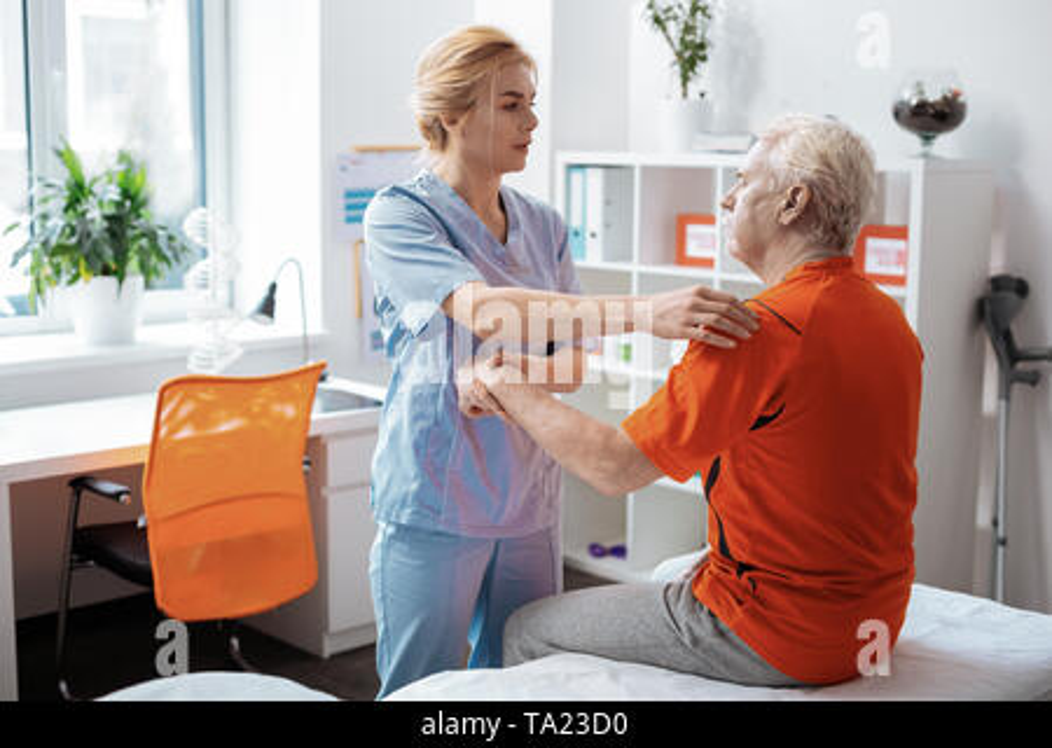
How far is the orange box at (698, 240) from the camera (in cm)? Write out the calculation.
Opposite edges: (695, 213), (695, 267)
Real size ≈ 16.3 cm
Size in the image = 267 - 213 = 54 px
Focal length ≈ 1210 px
Distance from the camera = focal length × real size / size in the image = 1210 × 16.3 / 54 = 365.2 cm
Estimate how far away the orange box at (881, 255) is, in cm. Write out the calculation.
Opposite edges: (881, 224), (882, 286)
Real size ≈ 16.2 cm
Size in the image = √((882 - 881)² + (286 - 224)²) = 62 px
Distance from the camera = focal length × real size / size in the image = 1210 × 16.2 / 62 = 316.2 cm
